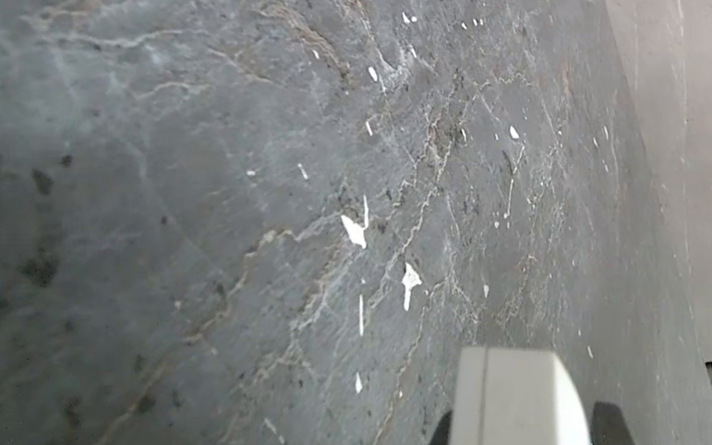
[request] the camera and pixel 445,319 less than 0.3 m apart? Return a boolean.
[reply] True
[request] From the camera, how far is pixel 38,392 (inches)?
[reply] 3.7
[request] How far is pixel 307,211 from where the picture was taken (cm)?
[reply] 13.8
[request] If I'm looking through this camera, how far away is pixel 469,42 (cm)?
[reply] 23.2
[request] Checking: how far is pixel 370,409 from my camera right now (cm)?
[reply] 14.5
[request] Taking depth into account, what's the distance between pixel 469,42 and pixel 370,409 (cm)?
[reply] 13.8
